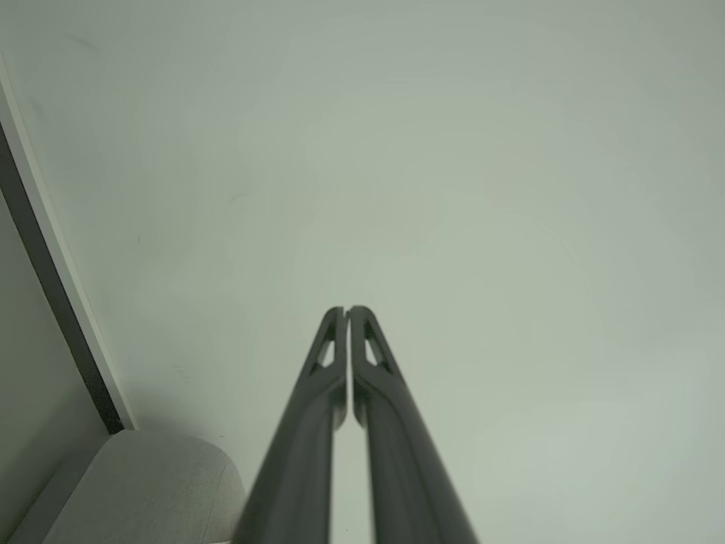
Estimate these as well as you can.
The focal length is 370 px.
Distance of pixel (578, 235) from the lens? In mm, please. 610 millimetres
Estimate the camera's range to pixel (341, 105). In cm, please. 50.8 centimetres
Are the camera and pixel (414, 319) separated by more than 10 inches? yep
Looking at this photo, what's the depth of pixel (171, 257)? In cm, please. 58.8 centimetres
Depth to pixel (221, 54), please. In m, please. 0.470 metres
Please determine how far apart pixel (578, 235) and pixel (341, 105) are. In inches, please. 16.7 inches
